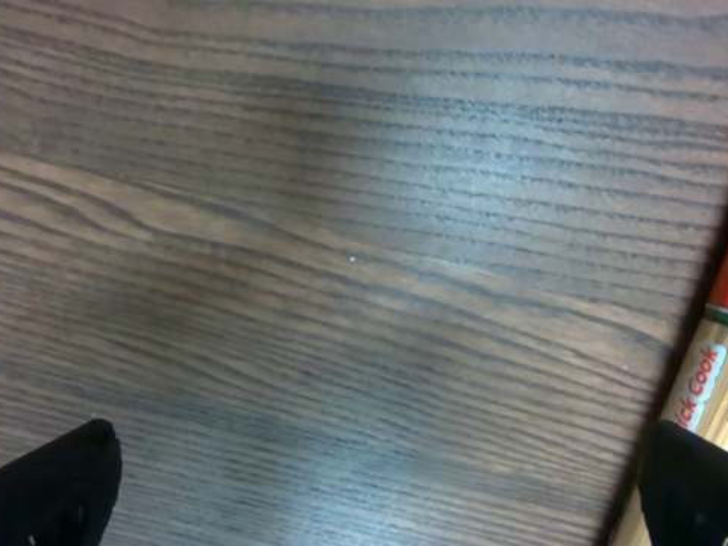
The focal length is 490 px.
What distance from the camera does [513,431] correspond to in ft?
0.61

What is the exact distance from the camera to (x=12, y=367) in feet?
0.59

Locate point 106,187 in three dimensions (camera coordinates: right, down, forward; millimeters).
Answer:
(-89, -30, 172)

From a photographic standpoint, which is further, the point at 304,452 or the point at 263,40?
the point at 304,452

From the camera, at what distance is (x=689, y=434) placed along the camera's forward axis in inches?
3.19

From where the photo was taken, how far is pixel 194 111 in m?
0.17

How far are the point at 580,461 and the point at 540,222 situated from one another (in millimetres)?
95

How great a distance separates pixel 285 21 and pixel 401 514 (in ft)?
0.61

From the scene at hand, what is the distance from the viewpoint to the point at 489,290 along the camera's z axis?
18.0cm

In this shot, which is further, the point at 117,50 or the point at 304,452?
the point at 304,452

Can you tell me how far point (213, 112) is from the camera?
169mm

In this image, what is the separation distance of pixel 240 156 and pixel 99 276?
66mm

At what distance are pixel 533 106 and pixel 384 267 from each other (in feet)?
0.25

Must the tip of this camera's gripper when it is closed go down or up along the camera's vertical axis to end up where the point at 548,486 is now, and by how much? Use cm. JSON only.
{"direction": "down", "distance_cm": 5.0}

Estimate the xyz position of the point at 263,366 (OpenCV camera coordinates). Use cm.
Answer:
(-3.7, 3.4, 18.2)

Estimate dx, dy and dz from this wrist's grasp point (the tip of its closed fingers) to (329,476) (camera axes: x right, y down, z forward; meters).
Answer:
(-0.014, 0.044, 0.093)

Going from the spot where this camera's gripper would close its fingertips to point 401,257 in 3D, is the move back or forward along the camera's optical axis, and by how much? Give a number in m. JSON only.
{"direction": "forward", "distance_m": 0.082}

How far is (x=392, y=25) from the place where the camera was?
0.17 m

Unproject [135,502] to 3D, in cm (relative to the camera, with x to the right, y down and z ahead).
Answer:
(-8.7, 8.8, 18.8)

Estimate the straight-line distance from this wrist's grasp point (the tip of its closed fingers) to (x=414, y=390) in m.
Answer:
0.09

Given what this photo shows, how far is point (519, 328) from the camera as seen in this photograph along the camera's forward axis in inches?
7.16

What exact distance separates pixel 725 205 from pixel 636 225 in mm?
34

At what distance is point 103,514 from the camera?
89mm

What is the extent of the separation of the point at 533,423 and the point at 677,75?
13.7 centimetres
